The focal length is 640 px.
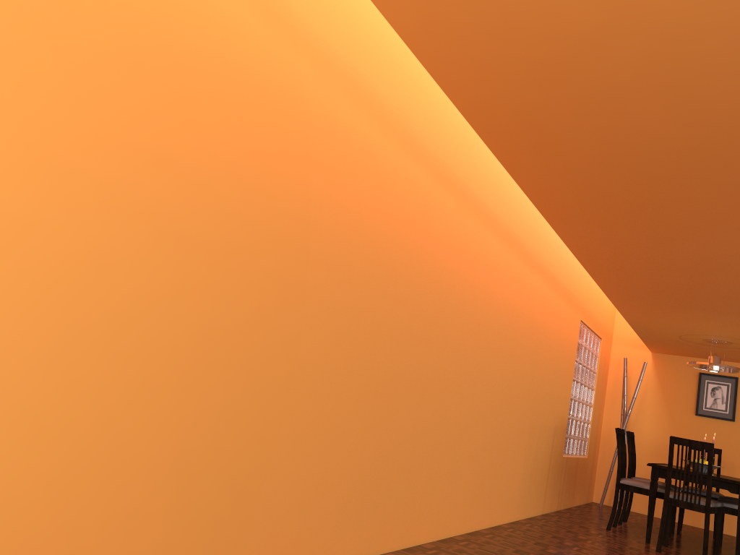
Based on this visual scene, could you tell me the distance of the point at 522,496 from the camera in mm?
4708

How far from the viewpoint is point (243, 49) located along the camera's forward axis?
1918 millimetres

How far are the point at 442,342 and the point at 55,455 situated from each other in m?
2.13

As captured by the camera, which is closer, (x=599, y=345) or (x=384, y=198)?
(x=384, y=198)

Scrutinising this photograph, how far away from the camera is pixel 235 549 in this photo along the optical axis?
2.05 metres

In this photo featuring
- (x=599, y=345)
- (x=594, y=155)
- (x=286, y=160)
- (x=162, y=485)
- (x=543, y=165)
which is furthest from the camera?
(x=599, y=345)

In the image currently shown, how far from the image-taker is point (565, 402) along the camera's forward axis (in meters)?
5.63

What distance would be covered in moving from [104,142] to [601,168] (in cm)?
183

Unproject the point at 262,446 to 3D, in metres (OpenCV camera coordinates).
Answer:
(-0.36, 0.56, 2.12)

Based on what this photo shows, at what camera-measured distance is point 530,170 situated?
266 cm

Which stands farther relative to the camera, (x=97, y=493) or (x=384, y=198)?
(x=384, y=198)

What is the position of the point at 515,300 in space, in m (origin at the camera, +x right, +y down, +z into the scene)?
(0.97, 0.16, 4.26)

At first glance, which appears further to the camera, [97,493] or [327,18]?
[327,18]

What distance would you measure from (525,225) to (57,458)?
3429mm

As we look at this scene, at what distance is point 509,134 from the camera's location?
237cm

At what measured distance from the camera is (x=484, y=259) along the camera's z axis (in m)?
3.73

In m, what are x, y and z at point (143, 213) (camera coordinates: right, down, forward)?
(-0.58, -0.16, 1.65)

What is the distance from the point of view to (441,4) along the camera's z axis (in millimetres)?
1684

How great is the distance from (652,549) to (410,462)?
2529 millimetres

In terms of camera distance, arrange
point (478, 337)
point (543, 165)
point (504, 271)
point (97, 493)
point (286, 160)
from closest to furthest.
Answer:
point (97, 493) < point (286, 160) < point (543, 165) < point (478, 337) < point (504, 271)

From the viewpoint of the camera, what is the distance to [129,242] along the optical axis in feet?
5.31

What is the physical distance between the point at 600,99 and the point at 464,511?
2.59m

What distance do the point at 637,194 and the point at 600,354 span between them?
4.46 m
